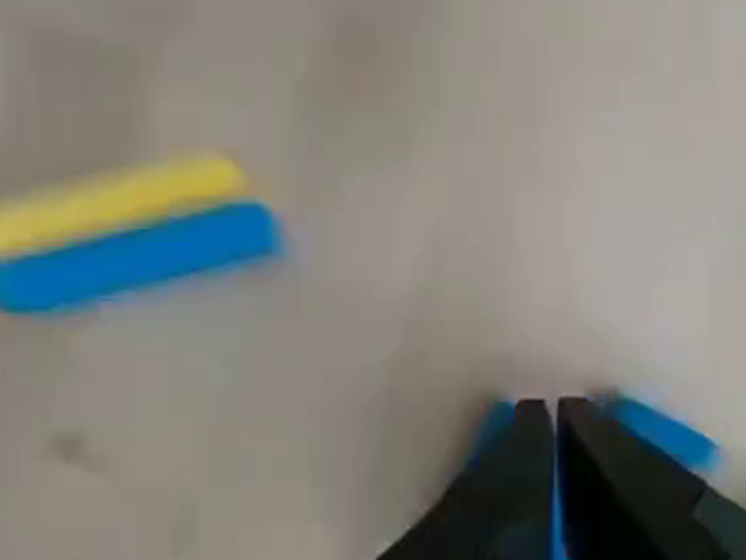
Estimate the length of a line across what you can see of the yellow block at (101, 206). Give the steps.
Actual span ≈ 1.6 cm
Edges: (94, 177), (108, 232)
Span in pixels = √((108 - 94)² + (232 - 177)²) = 57 px
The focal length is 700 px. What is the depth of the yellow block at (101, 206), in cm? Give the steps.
Distance = focal length × actual span / span in pixels = 700 × 1.6 / 57 = 19.6 cm
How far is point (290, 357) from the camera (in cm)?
21.9
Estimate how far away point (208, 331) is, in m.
0.22
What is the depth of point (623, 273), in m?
0.23
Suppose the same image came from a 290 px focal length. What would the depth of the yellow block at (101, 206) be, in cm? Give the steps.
Distance = focal length × actual span / span in pixels = 290 × 1.6 / 57 = 8.1 cm
